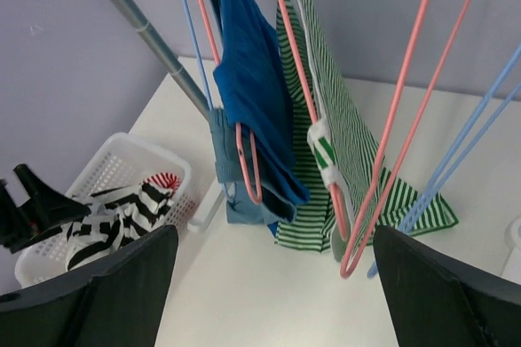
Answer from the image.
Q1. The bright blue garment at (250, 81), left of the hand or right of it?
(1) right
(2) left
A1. (2)

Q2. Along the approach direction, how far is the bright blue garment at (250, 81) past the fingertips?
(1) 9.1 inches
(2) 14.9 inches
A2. (1)

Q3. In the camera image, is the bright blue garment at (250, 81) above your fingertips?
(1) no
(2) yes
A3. (2)

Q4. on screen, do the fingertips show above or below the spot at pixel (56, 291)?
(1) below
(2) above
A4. (2)

